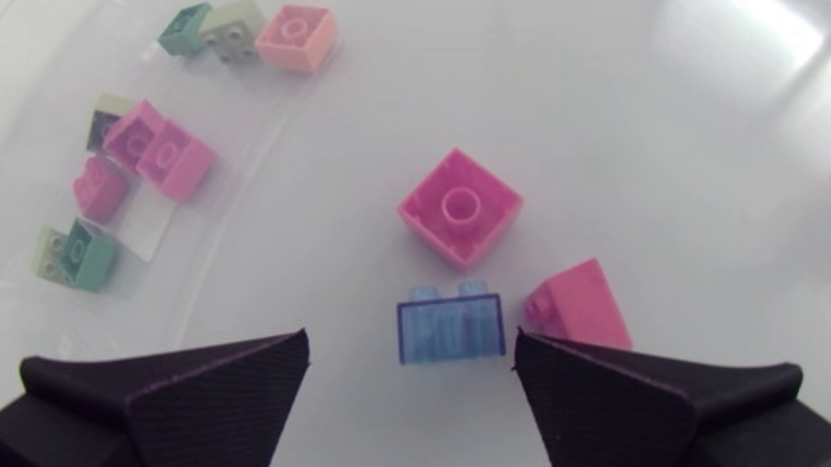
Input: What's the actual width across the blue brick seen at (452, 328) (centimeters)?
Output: 1.9 centimeters
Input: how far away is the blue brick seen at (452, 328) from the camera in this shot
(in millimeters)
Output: 111 millimeters
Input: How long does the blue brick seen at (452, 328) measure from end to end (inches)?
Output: 1.2 inches
